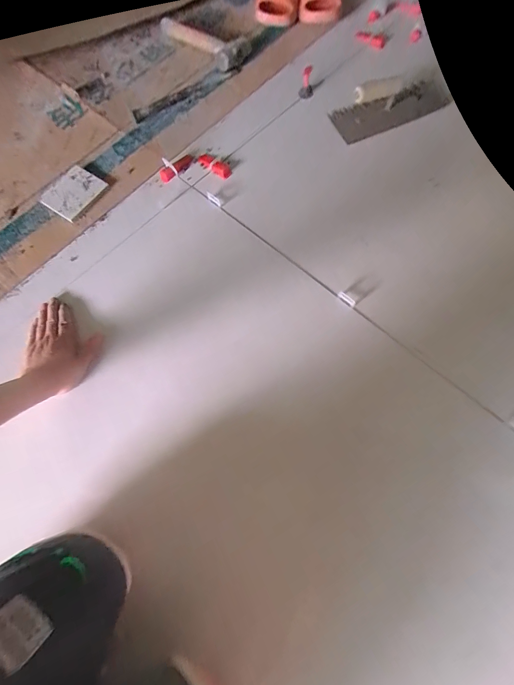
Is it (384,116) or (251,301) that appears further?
(384,116)

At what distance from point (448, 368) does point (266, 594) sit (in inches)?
19.15

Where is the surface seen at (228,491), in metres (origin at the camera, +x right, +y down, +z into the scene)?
(-0.051, 0.269, 0.563)

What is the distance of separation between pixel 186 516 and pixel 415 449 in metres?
0.421

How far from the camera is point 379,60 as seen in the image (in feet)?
2.811

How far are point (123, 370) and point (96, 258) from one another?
0.237 metres

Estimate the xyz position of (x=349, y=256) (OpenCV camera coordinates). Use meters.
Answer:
(0.191, -0.177, 0.641)

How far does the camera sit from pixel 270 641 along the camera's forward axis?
1.564ft

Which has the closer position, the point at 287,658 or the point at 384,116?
the point at 287,658

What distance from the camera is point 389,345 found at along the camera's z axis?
21.88 inches

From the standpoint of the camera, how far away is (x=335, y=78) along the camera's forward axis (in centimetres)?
81.9

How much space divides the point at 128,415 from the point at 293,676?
0.481 m

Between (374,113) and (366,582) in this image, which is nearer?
(366,582)

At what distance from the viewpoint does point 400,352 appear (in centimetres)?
55.3

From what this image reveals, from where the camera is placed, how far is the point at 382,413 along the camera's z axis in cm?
57.4

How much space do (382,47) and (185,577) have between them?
1304 mm

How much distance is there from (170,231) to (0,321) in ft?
1.186

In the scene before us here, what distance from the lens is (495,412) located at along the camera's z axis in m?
0.511

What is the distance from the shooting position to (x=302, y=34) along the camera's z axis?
0.887 metres

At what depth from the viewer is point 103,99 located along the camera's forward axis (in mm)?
853

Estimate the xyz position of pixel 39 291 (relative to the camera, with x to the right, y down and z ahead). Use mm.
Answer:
(-413, -97, 592)
